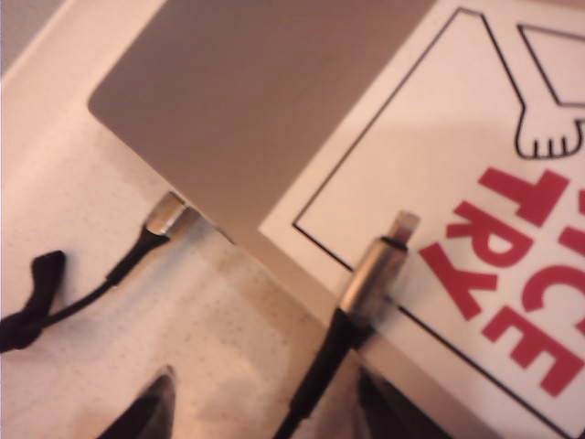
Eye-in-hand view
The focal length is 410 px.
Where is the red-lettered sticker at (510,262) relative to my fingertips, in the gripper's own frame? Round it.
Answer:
Right: 5 cm / up: 3 cm / forward: 1 cm
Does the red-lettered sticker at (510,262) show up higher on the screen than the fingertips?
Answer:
Yes
